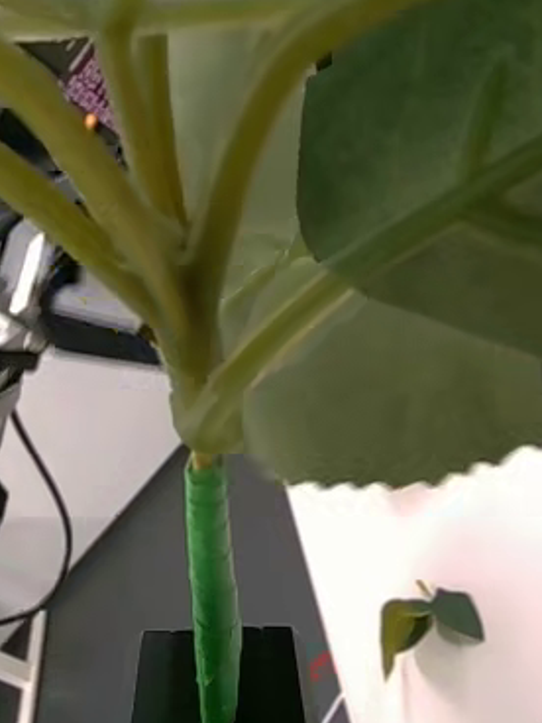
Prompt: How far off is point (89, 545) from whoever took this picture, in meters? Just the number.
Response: 3.121

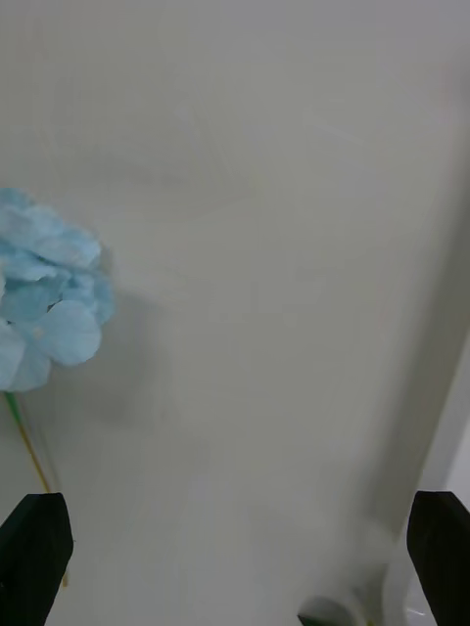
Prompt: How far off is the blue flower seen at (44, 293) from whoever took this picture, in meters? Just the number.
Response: 0.194

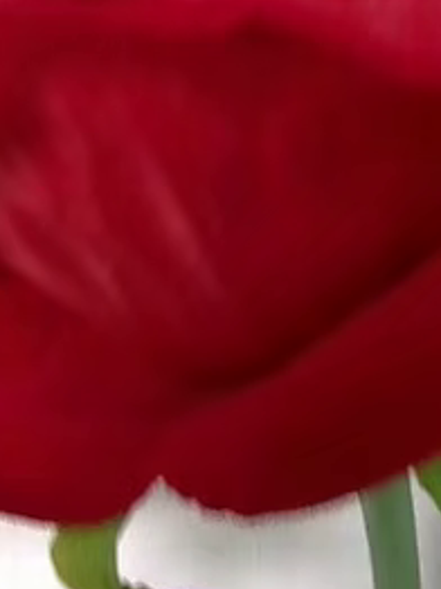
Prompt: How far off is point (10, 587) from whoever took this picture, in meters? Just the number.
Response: 0.121

